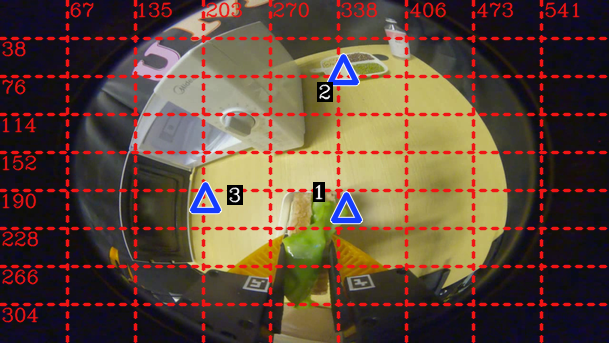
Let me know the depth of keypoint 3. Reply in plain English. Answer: From the lens, keypoint 3 is about 35.5 cm away.
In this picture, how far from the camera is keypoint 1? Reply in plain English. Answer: The range from the camera to keypoint 1 is 21.4 cm.
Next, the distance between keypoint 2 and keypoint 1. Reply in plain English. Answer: distance from keypoint 2 to keypoint 1 is roughly 35.7 cm
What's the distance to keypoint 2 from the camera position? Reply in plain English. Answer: Keypoint 2 is at a depth of 28.1 cm.
